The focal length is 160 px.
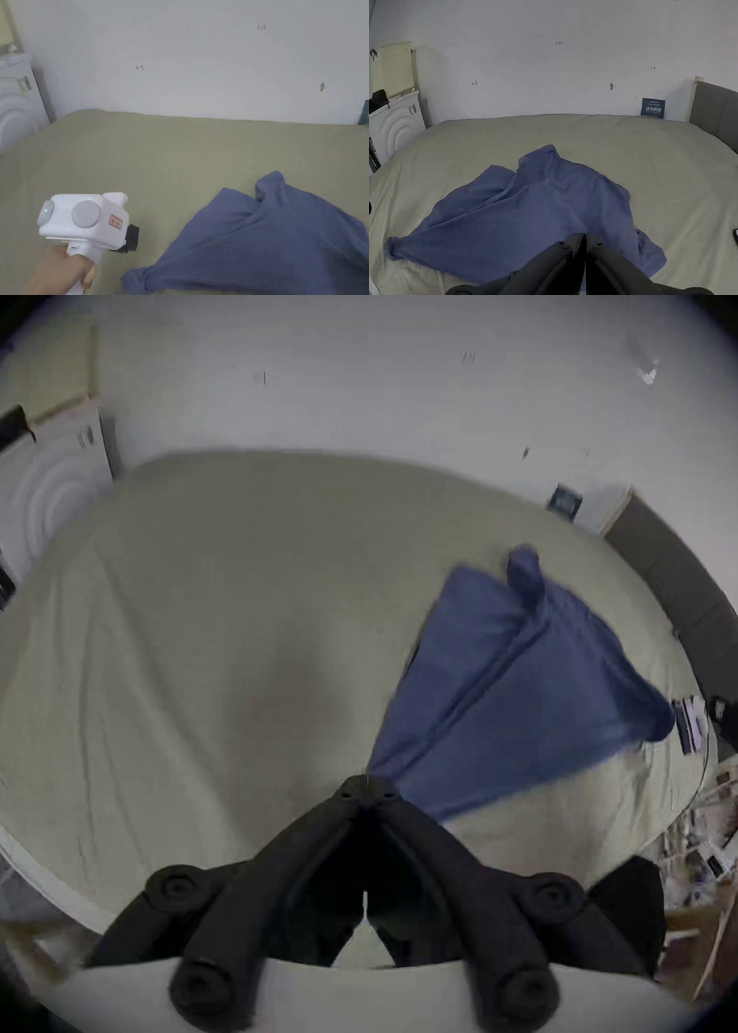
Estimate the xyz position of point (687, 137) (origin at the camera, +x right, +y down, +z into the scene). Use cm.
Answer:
(63.4, -6.8, 59.3)

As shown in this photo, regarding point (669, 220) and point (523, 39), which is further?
point (523, 39)

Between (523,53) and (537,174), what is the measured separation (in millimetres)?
878

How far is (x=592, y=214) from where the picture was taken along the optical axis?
0.29 metres

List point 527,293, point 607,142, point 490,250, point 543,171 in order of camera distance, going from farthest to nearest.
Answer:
1. point 607,142
2. point 543,171
3. point 490,250
4. point 527,293

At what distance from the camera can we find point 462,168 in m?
0.53

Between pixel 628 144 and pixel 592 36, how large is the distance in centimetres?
73.3

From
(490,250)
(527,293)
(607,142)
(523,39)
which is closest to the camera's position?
(527,293)

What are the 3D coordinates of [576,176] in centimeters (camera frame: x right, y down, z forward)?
(5.8, 7.4, 40.7)

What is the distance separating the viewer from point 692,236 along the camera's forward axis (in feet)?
0.70

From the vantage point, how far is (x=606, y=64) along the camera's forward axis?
90.3 cm

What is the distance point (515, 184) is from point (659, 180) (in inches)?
15.57

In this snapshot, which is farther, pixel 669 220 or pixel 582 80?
pixel 582 80

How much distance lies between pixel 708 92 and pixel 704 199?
776 mm

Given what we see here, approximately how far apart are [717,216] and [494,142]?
0.83 meters

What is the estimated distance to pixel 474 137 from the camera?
0.80 m

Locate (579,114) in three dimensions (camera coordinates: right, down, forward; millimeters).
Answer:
(170, -230, 1077)

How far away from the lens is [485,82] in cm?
107.8

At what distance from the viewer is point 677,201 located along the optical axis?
300mm

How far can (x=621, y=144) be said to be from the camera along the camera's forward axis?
0.58m

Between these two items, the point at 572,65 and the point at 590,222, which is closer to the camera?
the point at 590,222

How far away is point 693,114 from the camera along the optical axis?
0.78 m

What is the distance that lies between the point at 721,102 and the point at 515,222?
1.04m
